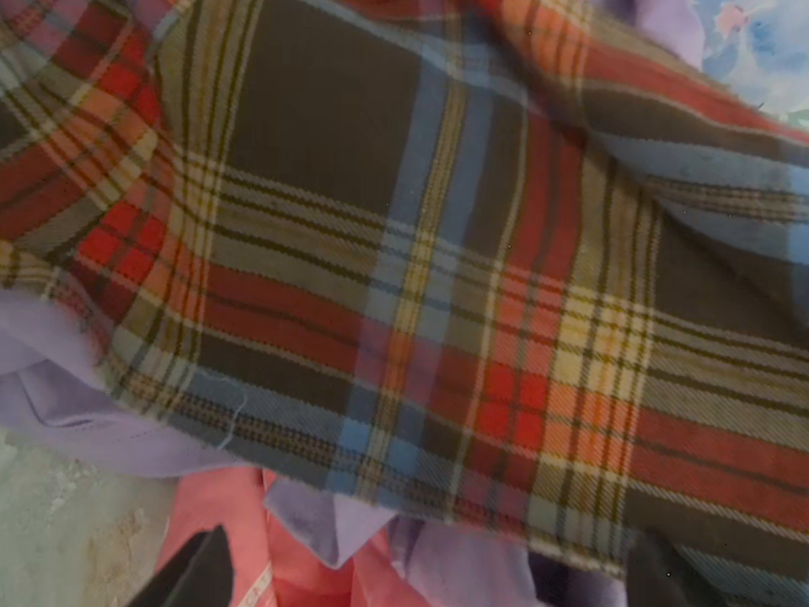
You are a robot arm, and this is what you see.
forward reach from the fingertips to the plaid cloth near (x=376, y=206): 4.7cm
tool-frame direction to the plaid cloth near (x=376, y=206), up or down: up
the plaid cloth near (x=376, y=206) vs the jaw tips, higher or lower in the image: higher
